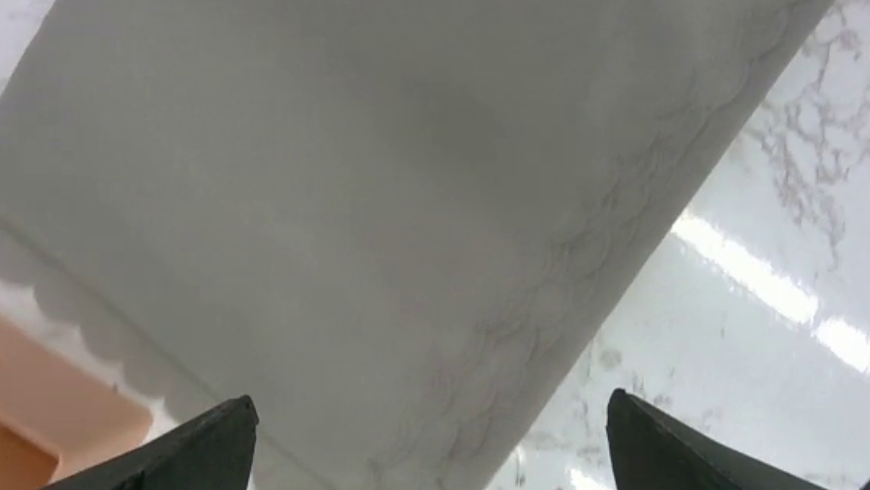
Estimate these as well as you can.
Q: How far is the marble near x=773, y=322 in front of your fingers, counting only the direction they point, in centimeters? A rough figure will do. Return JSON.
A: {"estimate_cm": 15}
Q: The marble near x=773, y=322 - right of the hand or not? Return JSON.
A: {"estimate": true}
